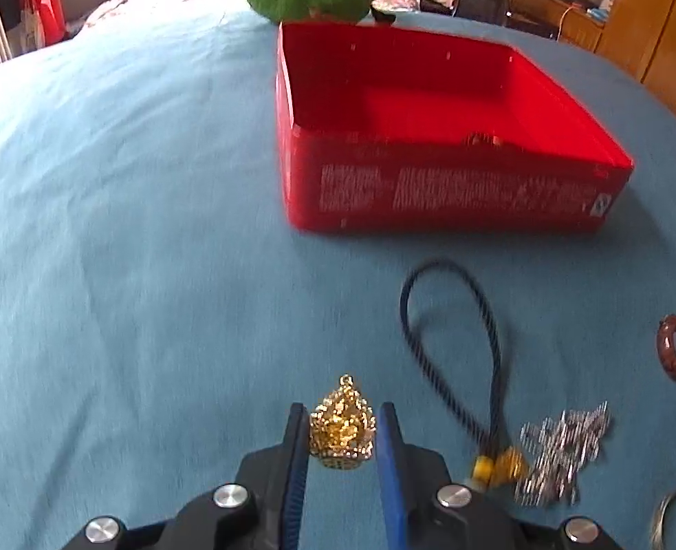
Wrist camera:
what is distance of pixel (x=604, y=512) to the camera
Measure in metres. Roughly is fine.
0.16
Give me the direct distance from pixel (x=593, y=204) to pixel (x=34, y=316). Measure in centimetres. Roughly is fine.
38
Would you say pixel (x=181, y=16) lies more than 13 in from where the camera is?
yes
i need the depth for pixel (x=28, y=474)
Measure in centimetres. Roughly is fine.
14
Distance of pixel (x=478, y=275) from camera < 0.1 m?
no
